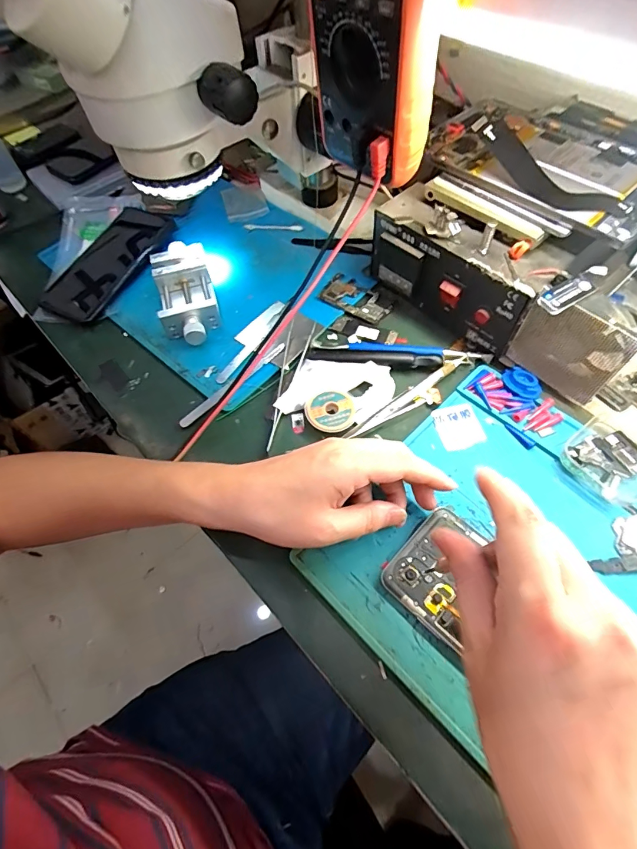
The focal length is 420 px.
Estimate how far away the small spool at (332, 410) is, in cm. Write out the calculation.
Edge pixels: (303, 411), (356, 411)
Physical size ≈ 4.6 cm
Size in pixels = 356 - 303 = 53 px
Distance from the camera = focal length × physical size / size in pixels = 420 × 4.6 / 53 = 36.5 cm
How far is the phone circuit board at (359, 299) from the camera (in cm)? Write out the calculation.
Edge pixels: (325, 285), (387, 315)
Physical size ≈ 7.3 cm
Size in pixels = √((387 - 325)² + (315 - 285)²) = 69 px
Distance from the camera = focal length × physical size / size in pixels = 420 × 7.3 / 69 = 44.4 cm
